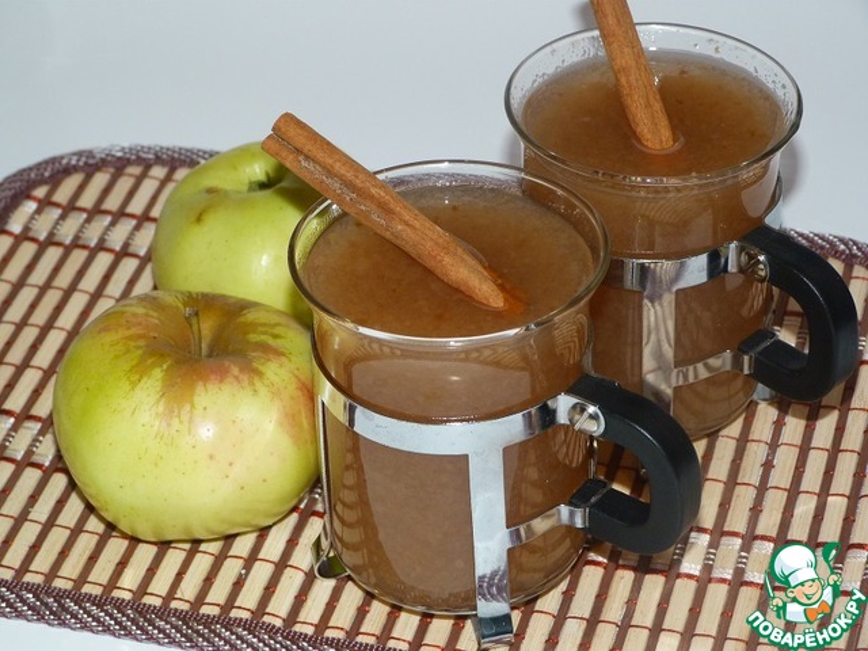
Find out if the glass rim located at (459, 172) is farther than 54 cm from the camera
Write 1 for yes and 0 for no. 1
Now find how far the glass mug located at (689, 236) is from the chrome mug frame located at (663, 309). Use centimetres. Approximately 2.3 cm
What's the distance from my viewpoint to the cinnamon stick located at (381, 210)? Use centimetres. Approximately 67.9 cm
Report the depth value at the glass mug located at (689, 236). Use centimetres. Approximately 71.3 cm
Which one is more distant from the lens: pixel (164, 274) or the brown drink in glass located at (474, 402)? Pixel (164, 274)
Estimate the distance that separates the brown drink in glass located at (474, 402) and pixel (274, 444). Use centimetres. Approximately 7.7 cm
